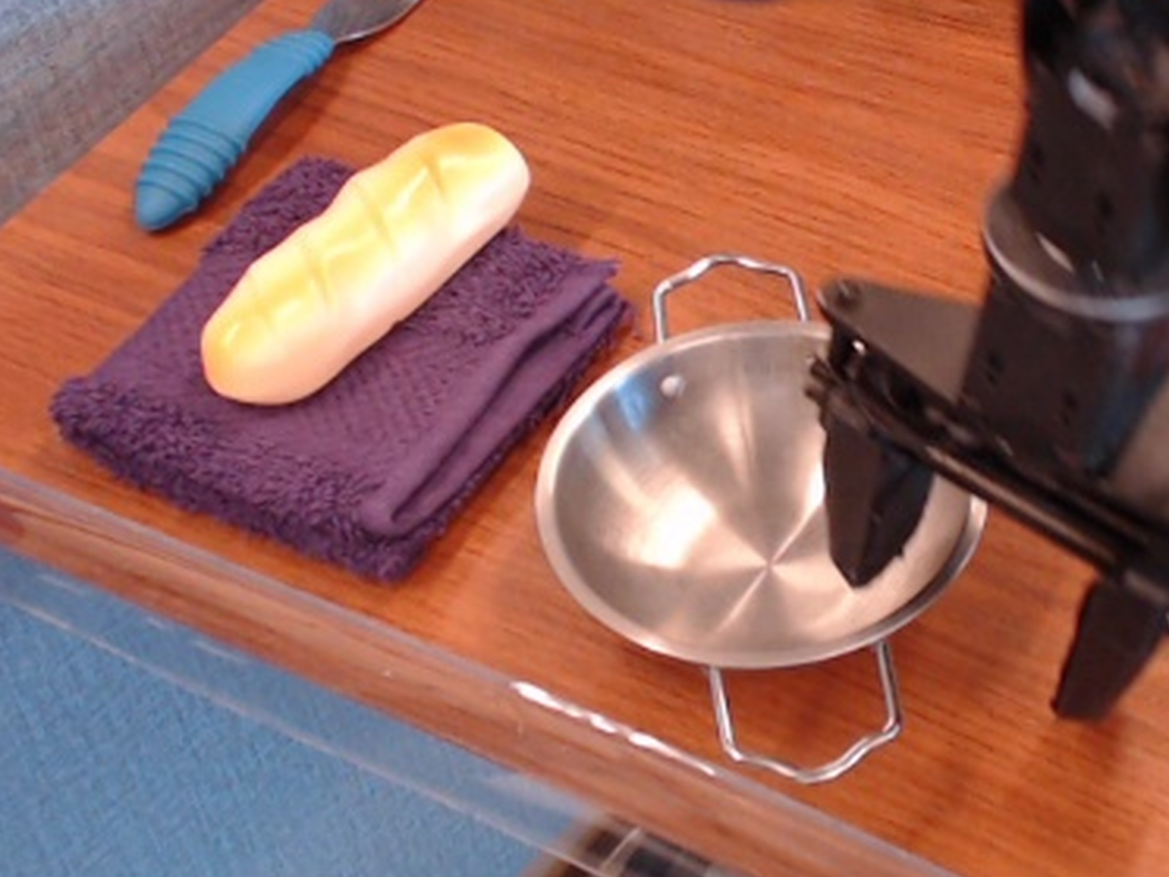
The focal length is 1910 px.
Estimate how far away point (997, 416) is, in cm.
35.8
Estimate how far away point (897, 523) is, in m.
0.410
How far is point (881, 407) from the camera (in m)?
0.379
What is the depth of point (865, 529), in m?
0.396
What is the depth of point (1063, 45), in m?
0.313
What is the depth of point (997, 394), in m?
0.354
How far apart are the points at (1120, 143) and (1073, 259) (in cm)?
2.7
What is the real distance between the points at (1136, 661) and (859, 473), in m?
0.066
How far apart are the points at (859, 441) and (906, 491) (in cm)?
2.8
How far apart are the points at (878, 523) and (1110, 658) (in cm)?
5.7
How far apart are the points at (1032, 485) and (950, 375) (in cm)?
2.8
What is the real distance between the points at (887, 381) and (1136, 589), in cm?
6.4
